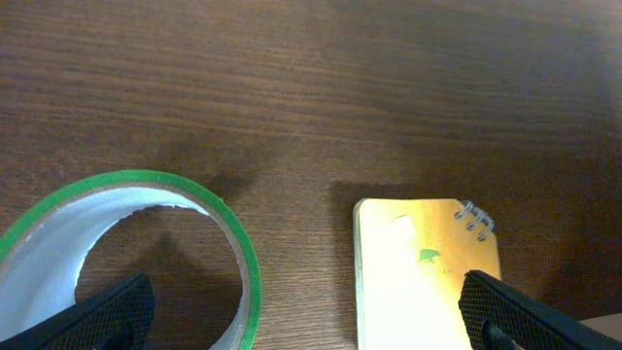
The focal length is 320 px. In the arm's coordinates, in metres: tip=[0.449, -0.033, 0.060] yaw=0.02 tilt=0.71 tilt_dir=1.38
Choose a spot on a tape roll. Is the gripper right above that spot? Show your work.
Tape roll: at (49, 241)
Spot straight below the gripper: (284, 271)
Error right in the picture ≈ -0.091 m
Error up in the picture ≈ 0.013 m
Picture right, in the arm's axes = (cos(yaw), sin(yaw)) = (cos(0.02), sin(0.02)) = (1.000, 0.020)
Picture up, in the arm's axes = (-sin(yaw), cos(yaw)) = (-0.020, 1.000)
Move = error right × picture right + error up × picture up = -0.091 × (1.000, 0.020) + 0.013 × (-0.020, 1.000) = (-0.091, 0.011) m
New position = tip + move = (0.449, -0.033) + (-0.091, 0.011) = (0.358, -0.022) m
Length of the move = √((-0.091)² + 0.011²) = 0.092 m
Lined up (within 0.02 m)? 0.092 ≥ 0.02, so no
